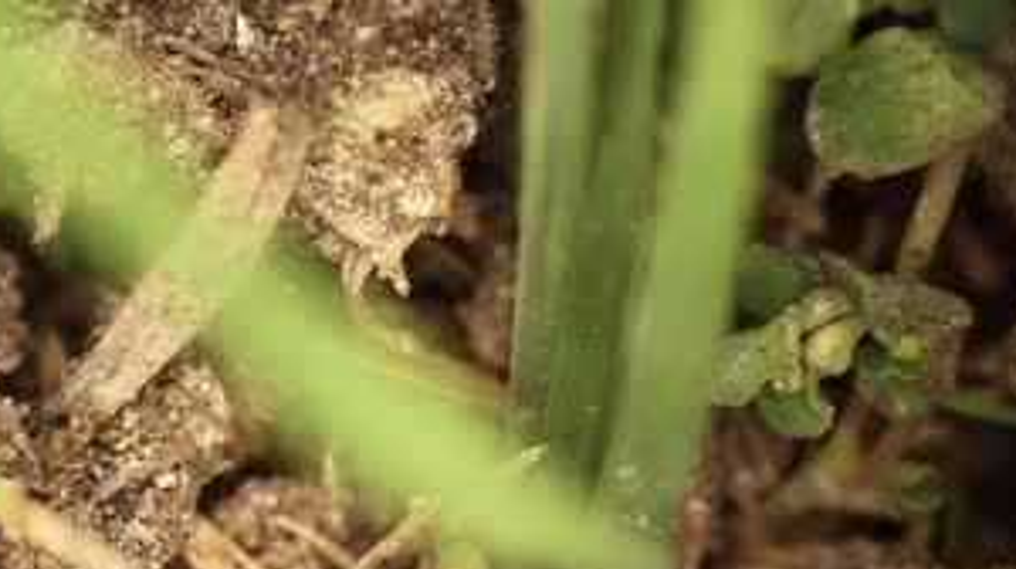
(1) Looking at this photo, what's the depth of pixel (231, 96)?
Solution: The scene depth at pixel (231, 96) is 6.8 inches.
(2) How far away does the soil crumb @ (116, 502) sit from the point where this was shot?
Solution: Looking through the camera, the soil crumb @ (116, 502) is about 6.9 inches away.
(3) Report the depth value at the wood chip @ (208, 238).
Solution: Relative to the camera, the wood chip @ (208, 238) sits at a depth of 6.6 inches.
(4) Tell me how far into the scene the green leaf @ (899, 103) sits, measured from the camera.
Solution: The z-distance from the camera to the green leaf @ (899, 103) is 6.9 inches.
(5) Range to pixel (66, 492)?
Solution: Relative to the camera, pixel (66, 492) sits at a depth of 6.9 inches.
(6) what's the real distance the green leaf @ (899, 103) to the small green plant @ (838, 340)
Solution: The real-world distance between the green leaf @ (899, 103) and the small green plant @ (838, 340) is approximately 0.6 inches.
